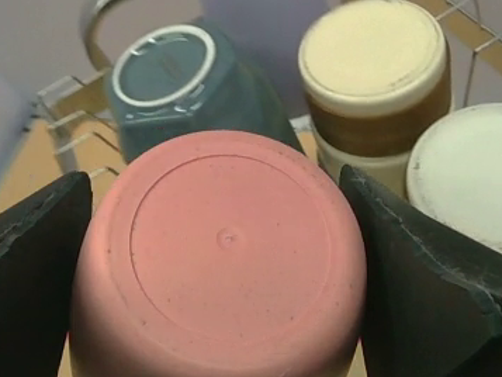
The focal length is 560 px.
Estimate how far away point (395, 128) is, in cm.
22.9
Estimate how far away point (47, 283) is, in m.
0.110
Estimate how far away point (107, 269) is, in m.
0.094
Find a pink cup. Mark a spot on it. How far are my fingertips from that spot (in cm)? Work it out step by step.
Where the fingertips would meet: pixel (215, 183), depth ≈ 14.9 cm
Pink cup: pixel (218, 297), depth ≈ 9.2 cm
Forward = object depth - fingertip depth = 9.2 - 14.9 = -5.7 cm
Right of the fingertips ≈ 0.3 cm
Down from the fingertips ≈ 1.1 cm
Distance = sqrt(forward^2 + right^2 + down^2) = sqrt((-5.7)^2 + 0.3^2 + 1.1^2) = 5.8 cm
